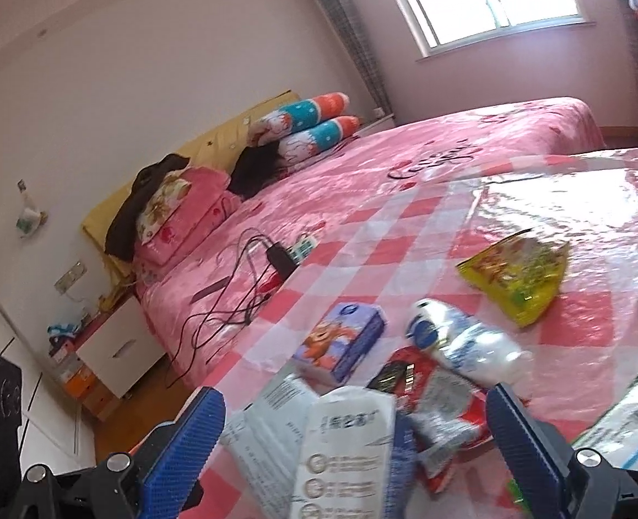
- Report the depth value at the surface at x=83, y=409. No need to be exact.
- 5 ft
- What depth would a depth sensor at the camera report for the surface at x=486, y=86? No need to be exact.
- 7 ft
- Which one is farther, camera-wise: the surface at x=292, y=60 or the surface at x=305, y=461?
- the surface at x=292, y=60
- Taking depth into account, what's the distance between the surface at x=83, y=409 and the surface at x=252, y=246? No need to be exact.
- 6 ft
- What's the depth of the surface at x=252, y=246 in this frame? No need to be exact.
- 4 ft
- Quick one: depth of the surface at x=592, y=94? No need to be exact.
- 5 ft
